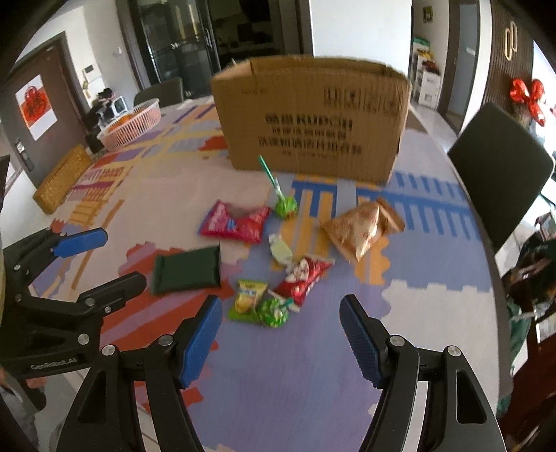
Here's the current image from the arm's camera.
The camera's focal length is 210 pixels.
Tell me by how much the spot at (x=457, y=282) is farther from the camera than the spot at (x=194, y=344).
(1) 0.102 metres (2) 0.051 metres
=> (1) 0.102 metres
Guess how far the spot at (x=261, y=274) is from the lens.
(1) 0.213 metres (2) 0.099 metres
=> (1) 0.213 metres
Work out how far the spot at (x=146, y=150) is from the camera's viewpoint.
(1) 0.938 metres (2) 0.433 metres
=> (2) 0.433 metres
